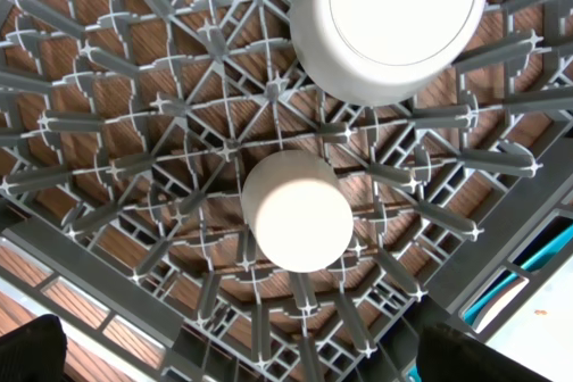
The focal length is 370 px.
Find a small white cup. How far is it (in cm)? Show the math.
Location: (296, 208)
Edges: (253, 232), (340, 191)
Size in pixels = sqrt((340 - 253)^2 + (232 - 191)^2) = 96 px
Actual size: about 5.5 cm
Distance = focal length * actual size / size in pixels = 370 * 5.5 / 96 = 21.2 cm
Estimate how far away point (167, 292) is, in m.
0.333
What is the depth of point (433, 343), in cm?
8.9
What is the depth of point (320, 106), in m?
0.296
